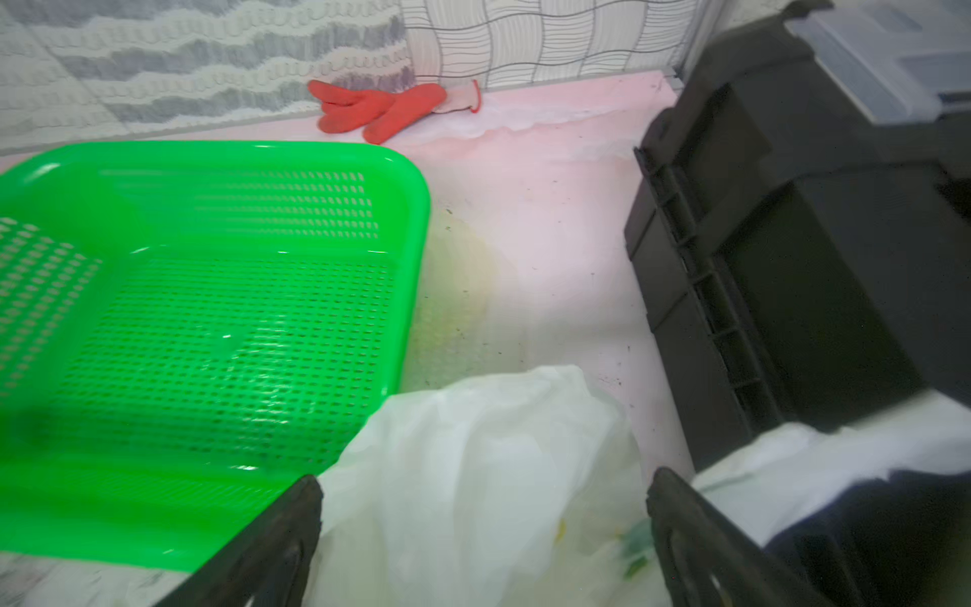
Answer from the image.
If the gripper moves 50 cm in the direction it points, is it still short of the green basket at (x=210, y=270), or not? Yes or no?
No
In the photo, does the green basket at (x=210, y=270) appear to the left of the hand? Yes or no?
Yes
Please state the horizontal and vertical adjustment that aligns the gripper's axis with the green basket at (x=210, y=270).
28.1 cm to the left, 4.6 cm down
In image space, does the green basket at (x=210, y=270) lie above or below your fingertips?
Above
